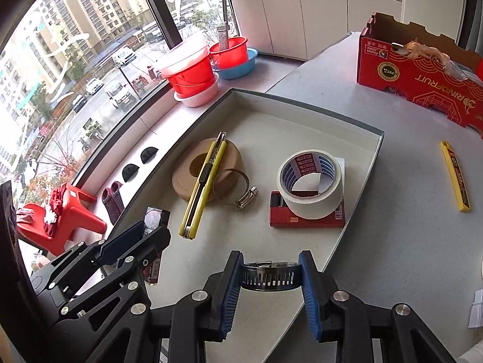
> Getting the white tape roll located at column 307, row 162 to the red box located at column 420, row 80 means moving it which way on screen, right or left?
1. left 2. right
2.
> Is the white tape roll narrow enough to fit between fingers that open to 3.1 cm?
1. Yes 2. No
2.
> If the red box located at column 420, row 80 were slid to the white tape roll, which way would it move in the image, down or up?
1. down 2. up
1.
